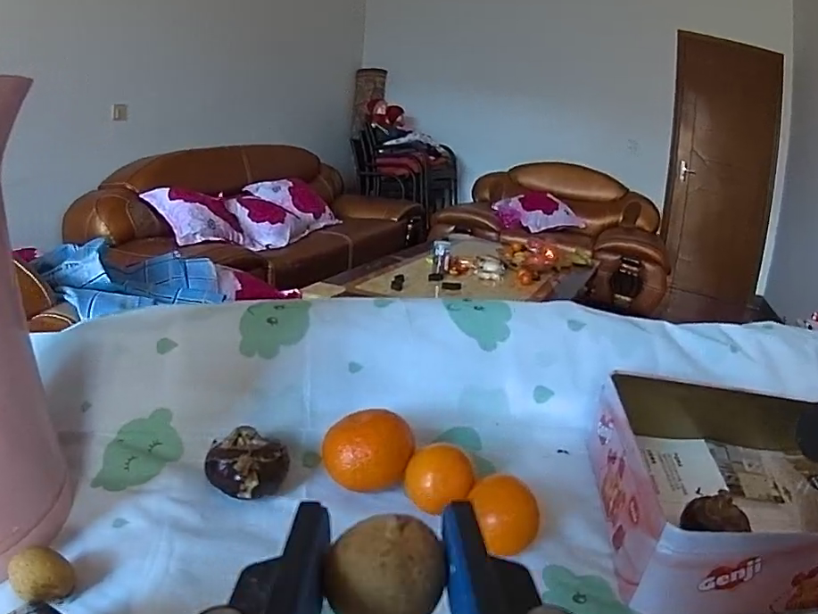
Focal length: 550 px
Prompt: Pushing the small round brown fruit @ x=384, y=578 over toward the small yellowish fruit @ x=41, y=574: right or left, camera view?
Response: left

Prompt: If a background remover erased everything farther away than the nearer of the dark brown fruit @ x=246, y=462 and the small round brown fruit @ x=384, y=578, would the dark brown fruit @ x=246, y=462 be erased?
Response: yes

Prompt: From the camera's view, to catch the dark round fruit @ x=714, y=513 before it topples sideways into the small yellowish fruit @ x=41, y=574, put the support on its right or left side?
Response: left

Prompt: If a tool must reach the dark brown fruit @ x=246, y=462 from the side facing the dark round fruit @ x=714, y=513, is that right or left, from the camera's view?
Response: right

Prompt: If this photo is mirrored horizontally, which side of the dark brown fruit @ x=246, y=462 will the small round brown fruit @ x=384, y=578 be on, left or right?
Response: left

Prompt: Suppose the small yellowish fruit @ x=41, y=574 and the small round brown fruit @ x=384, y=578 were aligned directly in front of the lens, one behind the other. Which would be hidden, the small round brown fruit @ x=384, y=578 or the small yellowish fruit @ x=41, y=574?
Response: the small yellowish fruit

